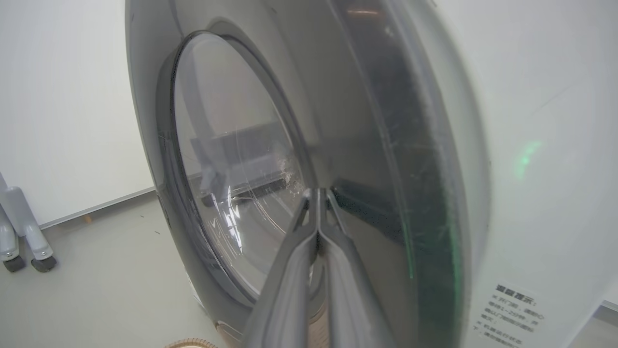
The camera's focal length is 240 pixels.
Prompt: How far back from the lens is the spot at column 148, row 314?
Response: Depth: 23.4 inches.

Prompt: Any idea how far the spot at column 52, row 313 is from the spot at column 103, row 317?
Response: It's about 6.6 inches.

Prompt: depth from camera for the spot at column 52, row 313
Response: 23.5 inches from the camera.

Prompt: What is the depth value of the spot at column 130, row 326?
Response: 22.2 inches from the camera.

Prompt: Determine the distance from the spot at column 157, row 332 to the spot at column 130, row 326.
Response: Approximately 3.1 inches.

Prompt: Camera distance of the spot at column 157, row 332?
Response: About 21.7 inches.

Prompt: Is distance camera to the spot at column 103, row 317 smaller than 43 inches?
Response: Yes

